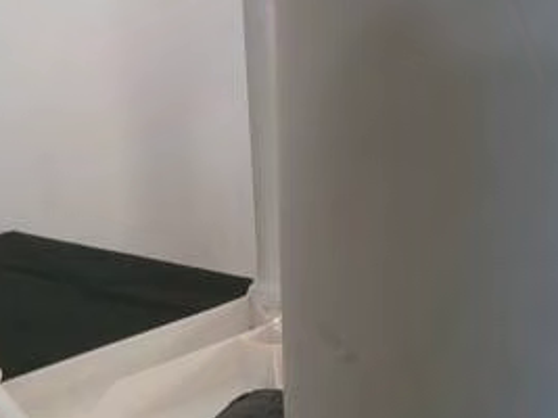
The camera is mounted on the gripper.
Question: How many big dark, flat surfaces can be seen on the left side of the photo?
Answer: There is one big dark, flat surface on the left.

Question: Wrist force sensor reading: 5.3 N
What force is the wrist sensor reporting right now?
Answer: The wrist sensor is reporting a force of 5.3 N.

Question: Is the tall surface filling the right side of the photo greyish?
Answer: Yes, it's greyish.

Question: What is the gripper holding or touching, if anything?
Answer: Can't tell; no grip is clearly visible.

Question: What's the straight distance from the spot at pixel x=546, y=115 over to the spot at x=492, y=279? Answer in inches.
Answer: ~0.4 in

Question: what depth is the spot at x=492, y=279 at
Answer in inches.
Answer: ~2.1 in

